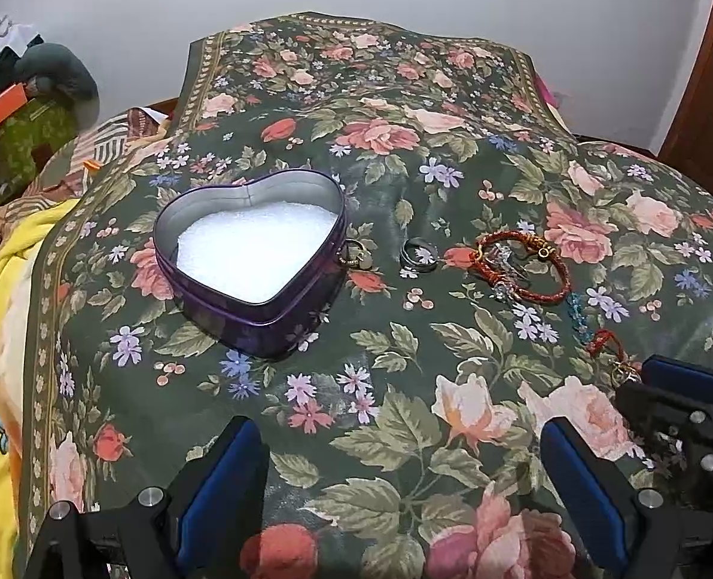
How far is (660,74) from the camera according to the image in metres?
1.218

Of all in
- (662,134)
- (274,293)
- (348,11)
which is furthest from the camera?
(662,134)

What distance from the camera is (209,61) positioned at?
0.517m

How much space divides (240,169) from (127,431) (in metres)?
0.187

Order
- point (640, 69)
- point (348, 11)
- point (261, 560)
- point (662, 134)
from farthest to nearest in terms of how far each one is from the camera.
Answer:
point (662, 134)
point (640, 69)
point (348, 11)
point (261, 560)

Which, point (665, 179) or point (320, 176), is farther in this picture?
point (665, 179)

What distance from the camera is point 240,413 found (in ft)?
0.436

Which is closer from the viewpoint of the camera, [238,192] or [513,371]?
[513,371]

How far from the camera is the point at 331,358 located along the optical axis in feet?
0.508

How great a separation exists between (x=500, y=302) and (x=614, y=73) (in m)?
1.979

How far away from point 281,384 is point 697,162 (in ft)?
7.214

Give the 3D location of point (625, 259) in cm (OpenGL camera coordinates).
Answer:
(17.0, 2.3, -18.9)

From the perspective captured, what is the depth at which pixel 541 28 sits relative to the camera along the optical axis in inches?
45.65

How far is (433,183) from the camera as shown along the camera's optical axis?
0.733ft

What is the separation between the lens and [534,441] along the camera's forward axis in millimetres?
128

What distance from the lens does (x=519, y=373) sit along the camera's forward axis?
15.1 cm

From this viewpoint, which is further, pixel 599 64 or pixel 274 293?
pixel 599 64

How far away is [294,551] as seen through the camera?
9.8 cm

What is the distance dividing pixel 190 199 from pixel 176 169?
9.9cm

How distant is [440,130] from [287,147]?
0.402ft

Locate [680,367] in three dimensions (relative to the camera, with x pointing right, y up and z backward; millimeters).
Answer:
(150, -34, -120)

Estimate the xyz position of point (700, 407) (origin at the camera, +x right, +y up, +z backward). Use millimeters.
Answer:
(134, -44, -91)

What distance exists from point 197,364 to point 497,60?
83.2cm
